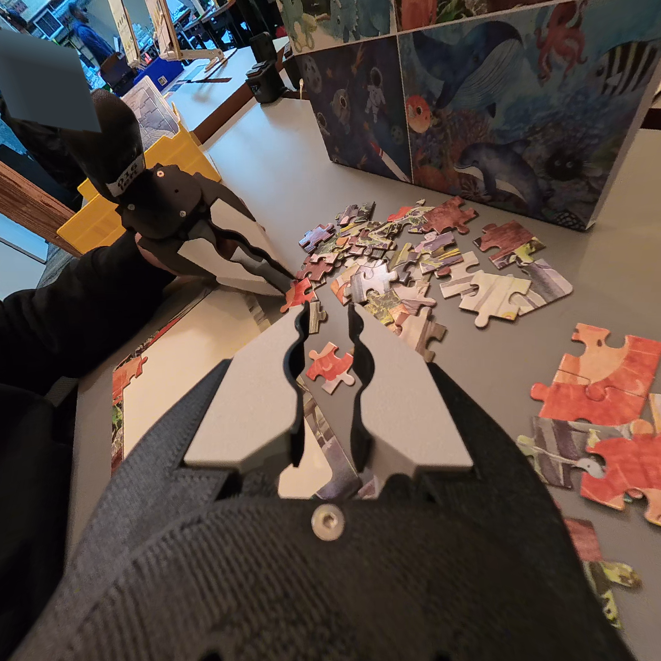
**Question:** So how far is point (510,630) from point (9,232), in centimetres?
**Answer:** 629.6 cm

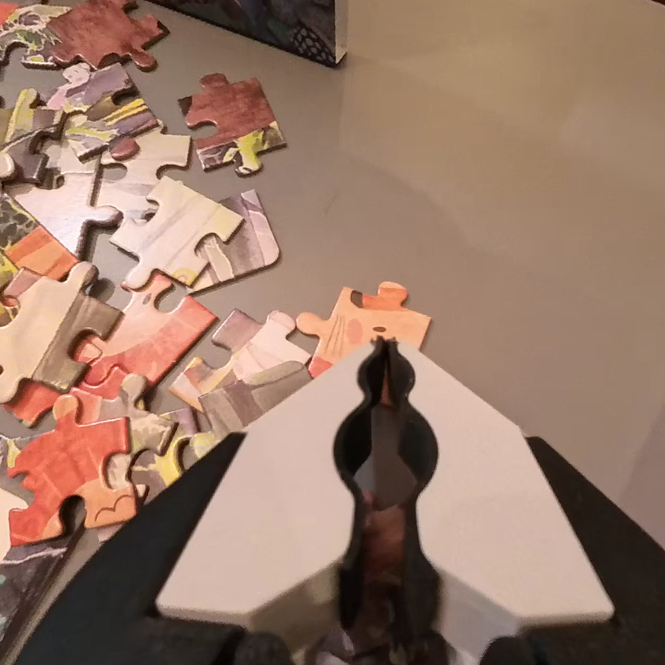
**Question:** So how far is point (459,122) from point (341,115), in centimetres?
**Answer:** 4.5 cm

